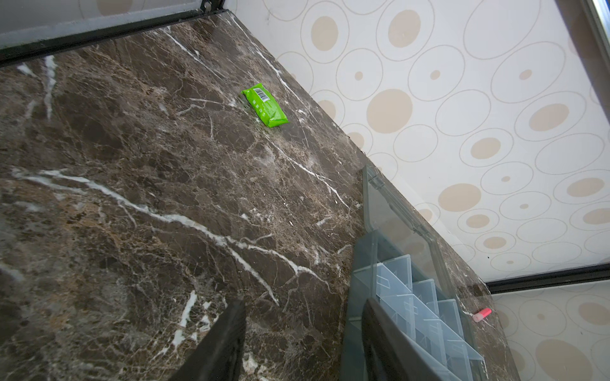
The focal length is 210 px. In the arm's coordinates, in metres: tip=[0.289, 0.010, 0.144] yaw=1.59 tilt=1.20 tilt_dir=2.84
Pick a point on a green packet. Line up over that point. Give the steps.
Green packet: pixel (259, 97)
Going straight down, the gripper lands at: (197, 333)
Offset right in the picture: about 0.009 m
Offset up in the picture: about 0.299 m
Picture right, in the arm's axes = (cos(yaw), sin(yaw)) = (cos(1.59), sin(1.59)) = (-0.019, 1.000)
Picture up, in the arm's axes = (-sin(yaw), cos(yaw)) = (-1.000, -0.019)
Move = offset right * picture right + offset up * picture up = 0.009 * (-0.019, 1.000) + 0.299 * (-1.000, -0.019) = (-0.299, 0.003) m
Goal = tip + move = (0.289, 0.010) + (-0.299, 0.003) = (-0.010, 0.013) m
Distance to move = sqrt((-0.299)^2 + 0.003^2) = 0.299 m
Lined up before moving (within 0.02 m)? 0.299 >= 0.02, so no
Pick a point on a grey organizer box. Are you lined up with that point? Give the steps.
Grey organizer box: pixel (429, 323)
Going straight down, the gripper lands at: (197, 333)
Offset right in the picture: about 0.337 m
Offset up in the picture: about 0.020 m
Picture right, in the arm's axes = (cos(yaw), sin(yaw)) = (cos(1.59), sin(1.59)) = (-0.019, 1.000)
Picture up, in the arm's axes = (-sin(yaw), cos(yaw)) = (-1.000, -0.019)
Move = offset right * picture right + offset up * picture up = 0.337 * (-0.019, 1.000) + 0.020 * (-1.000, -0.019) = (-0.026, 0.337) m
Goal = tip + move = (0.289, 0.010) + (-0.026, 0.337) = (0.263, 0.347) m
Distance to move = sqrt((-0.026)^2 + 0.337^2) = 0.338 m
Lined up (within 0.02 m)? 0.338 >= 0.02, so no
